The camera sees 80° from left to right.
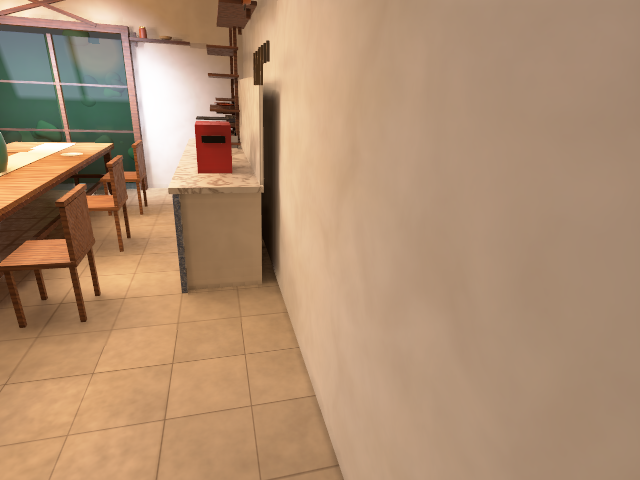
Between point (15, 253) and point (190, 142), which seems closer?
point (15, 253)

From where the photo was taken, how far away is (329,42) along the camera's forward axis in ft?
5.253

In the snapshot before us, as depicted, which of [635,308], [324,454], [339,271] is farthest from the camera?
[324,454]

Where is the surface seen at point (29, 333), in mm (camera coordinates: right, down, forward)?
(-1996, 643, 2598)

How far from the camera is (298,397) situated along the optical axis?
2173mm

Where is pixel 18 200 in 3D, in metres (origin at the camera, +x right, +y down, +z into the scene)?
(-2.332, -0.306, 2.924)

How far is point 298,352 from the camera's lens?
2.546 m

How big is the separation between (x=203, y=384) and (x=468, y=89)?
83.44 inches

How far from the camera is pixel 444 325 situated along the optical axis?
873 mm

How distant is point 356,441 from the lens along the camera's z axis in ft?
5.008

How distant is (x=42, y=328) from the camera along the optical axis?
265.7 centimetres

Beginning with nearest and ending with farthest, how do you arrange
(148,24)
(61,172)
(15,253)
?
(15,253) < (61,172) < (148,24)

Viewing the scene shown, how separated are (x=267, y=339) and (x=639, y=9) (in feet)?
8.310

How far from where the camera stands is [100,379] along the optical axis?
2231 millimetres

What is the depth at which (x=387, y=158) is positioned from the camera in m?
1.118

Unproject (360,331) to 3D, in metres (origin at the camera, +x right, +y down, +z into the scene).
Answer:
(0.152, 0.343, 1.416)

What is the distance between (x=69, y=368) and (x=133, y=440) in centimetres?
77.8

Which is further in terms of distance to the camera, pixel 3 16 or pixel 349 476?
pixel 3 16

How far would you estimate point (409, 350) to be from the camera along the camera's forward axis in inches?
41.17

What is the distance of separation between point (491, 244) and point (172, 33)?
20.718 ft

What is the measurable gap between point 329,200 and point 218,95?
16.860 feet

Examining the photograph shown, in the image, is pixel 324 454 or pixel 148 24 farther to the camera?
pixel 148 24

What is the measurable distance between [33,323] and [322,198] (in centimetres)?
237.7
